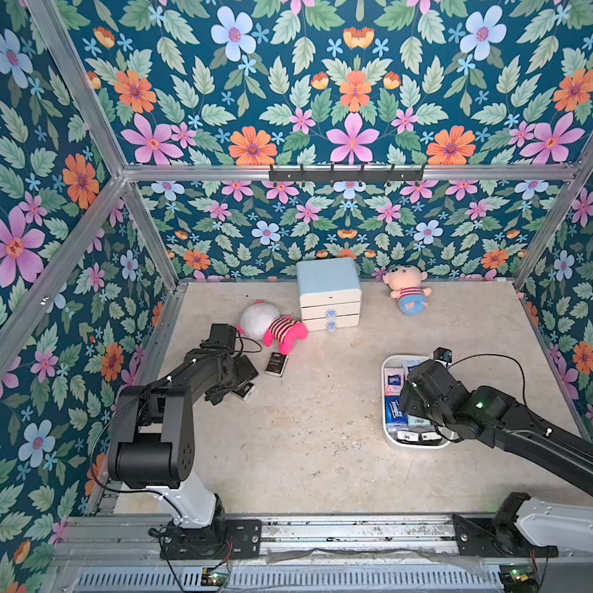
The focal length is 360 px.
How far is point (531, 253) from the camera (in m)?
1.148
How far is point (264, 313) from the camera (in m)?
1.050
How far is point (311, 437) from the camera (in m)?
0.898
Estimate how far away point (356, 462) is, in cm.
85.5
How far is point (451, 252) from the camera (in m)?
1.182
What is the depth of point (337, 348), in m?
1.066
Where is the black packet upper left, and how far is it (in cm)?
(277, 363), 100.6 cm
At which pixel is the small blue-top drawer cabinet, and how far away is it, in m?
(330, 288), 0.990 m
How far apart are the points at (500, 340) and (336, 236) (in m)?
0.592
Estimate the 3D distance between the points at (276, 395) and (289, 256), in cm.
46.6
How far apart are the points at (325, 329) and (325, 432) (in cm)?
30.6
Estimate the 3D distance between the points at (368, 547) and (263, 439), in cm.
33.2
